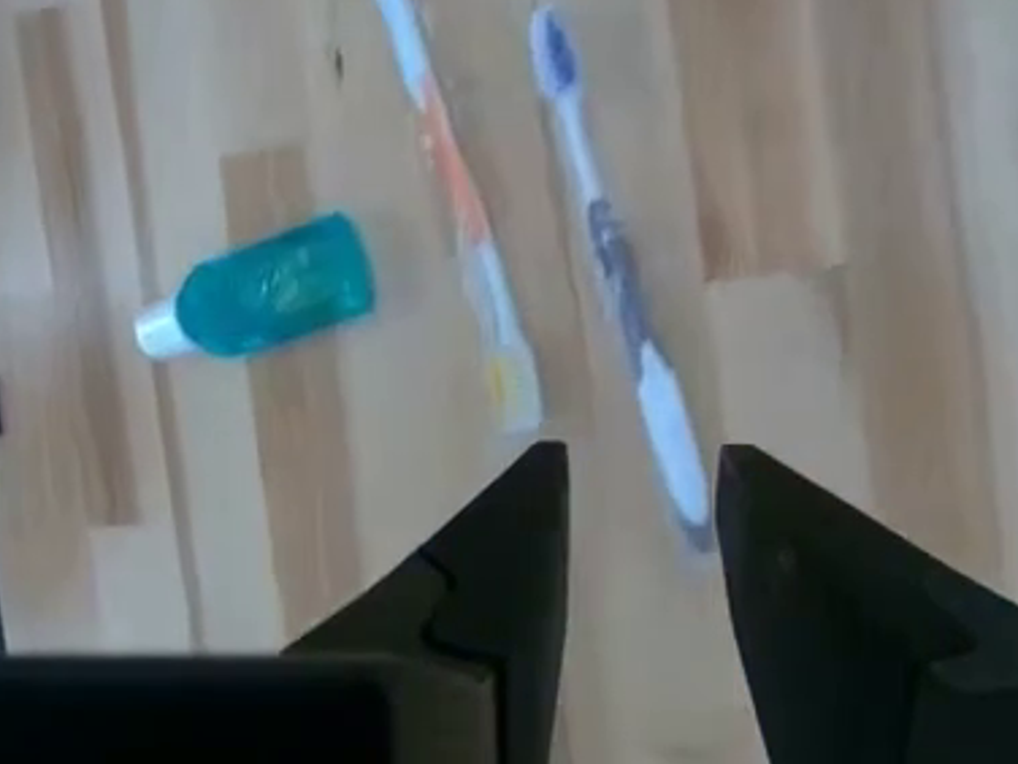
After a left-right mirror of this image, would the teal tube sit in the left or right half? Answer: right
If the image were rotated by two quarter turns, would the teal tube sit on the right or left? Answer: right
